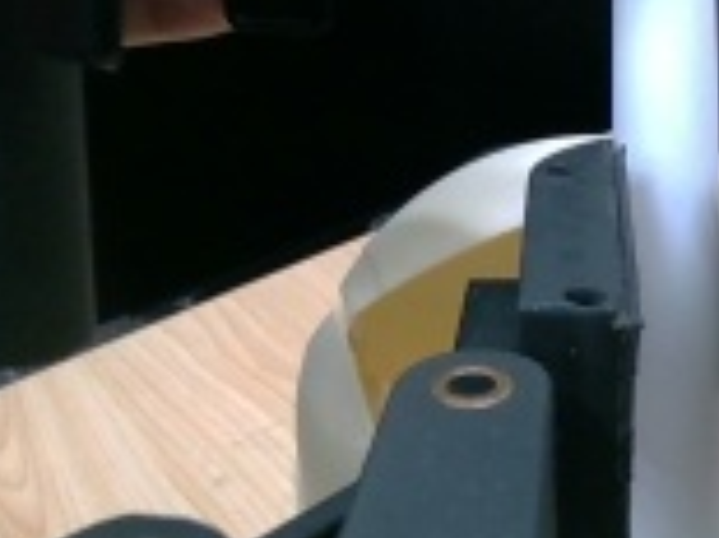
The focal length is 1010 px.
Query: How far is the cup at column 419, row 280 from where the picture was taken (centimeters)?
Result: 19.2 cm
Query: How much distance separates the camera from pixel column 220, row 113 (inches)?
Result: 45.4 in
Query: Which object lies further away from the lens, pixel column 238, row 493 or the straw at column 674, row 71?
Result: pixel column 238, row 493
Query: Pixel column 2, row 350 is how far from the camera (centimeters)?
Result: 20.6 cm
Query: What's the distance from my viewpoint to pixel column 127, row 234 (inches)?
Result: 45.1 in
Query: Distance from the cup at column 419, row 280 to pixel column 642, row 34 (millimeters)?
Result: 105 mm
